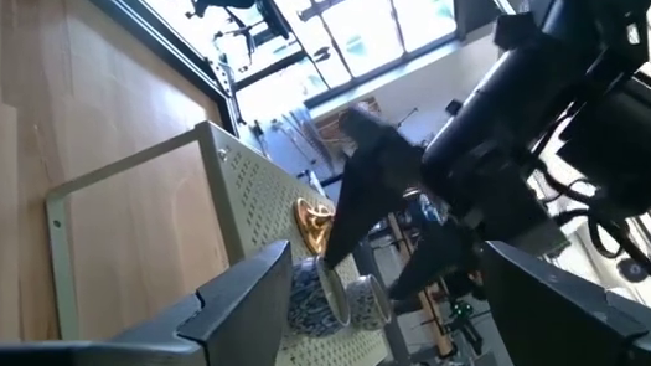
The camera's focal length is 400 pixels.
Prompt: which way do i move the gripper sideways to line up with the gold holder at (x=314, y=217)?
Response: left

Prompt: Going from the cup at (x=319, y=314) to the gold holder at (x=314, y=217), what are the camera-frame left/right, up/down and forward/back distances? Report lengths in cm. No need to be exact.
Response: 2 cm to the left, 6 cm up, 14 cm forward

